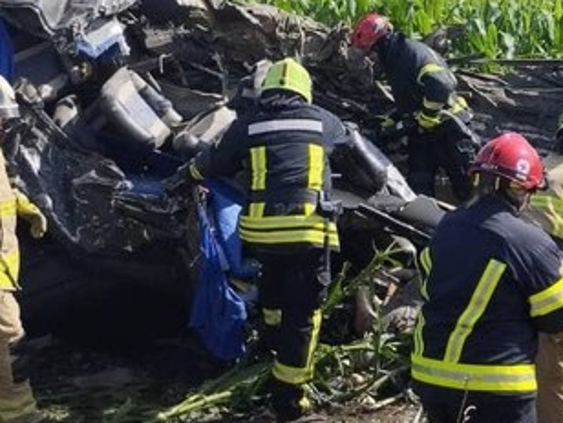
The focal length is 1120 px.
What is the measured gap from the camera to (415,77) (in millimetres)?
7769

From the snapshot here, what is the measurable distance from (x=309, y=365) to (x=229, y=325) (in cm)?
51

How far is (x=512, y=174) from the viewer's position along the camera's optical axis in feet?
13.6

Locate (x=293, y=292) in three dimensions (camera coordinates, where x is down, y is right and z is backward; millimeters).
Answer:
(409, 60, -5689)

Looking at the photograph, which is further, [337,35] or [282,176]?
[337,35]

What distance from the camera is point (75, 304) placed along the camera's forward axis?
6508 mm

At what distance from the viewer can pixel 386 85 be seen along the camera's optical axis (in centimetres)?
841

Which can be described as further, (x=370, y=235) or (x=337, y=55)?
(x=337, y=55)

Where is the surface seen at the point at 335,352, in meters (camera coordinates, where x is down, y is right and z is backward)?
(0.76, 0.29, -6.06)

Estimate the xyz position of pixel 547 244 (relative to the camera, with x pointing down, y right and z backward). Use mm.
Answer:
(120, 970, -4123)

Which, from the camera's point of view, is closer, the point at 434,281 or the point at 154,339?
the point at 434,281

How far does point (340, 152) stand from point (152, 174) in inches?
45.8

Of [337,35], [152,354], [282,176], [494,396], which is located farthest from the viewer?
[337,35]

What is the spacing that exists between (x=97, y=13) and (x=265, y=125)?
68.7 inches

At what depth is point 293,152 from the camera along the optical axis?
5.69 meters

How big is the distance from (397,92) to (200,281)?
2.60 metres

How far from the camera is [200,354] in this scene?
656 centimetres

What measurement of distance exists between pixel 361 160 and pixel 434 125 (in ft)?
4.29

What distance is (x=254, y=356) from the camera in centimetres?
621

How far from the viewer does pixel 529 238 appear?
408 centimetres

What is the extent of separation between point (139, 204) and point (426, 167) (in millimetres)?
2500

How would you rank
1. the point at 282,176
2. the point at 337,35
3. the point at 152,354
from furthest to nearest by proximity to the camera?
the point at 337,35 → the point at 152,354 → the point at 282,176

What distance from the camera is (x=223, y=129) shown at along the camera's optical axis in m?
6.77
